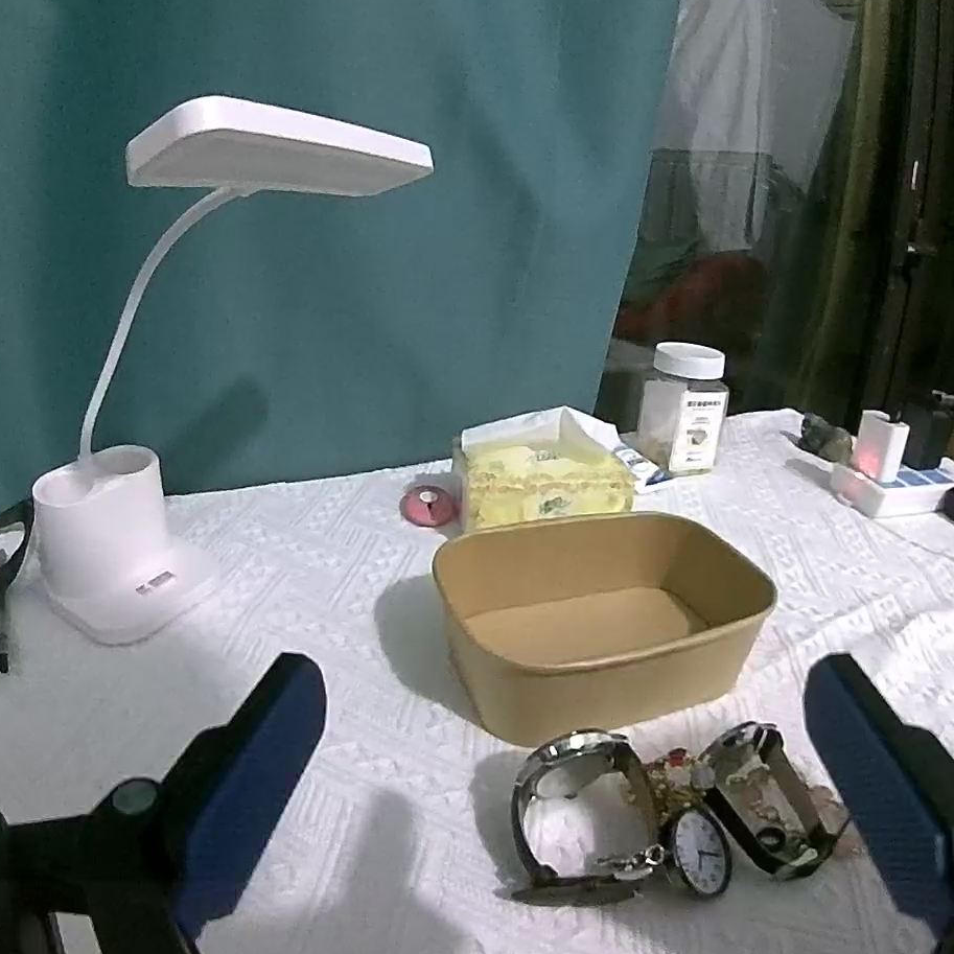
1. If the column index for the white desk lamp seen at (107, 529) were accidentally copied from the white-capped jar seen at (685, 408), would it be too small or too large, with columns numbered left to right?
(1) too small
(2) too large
2
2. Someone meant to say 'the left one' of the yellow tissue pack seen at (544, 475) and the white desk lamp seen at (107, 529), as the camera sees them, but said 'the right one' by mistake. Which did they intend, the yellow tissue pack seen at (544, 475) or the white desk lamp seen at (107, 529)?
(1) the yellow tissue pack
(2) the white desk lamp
2
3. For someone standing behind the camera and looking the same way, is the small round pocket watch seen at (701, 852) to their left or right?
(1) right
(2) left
1
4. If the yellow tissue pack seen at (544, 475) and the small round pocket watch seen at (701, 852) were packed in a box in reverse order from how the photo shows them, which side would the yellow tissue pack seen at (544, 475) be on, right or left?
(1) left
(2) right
2
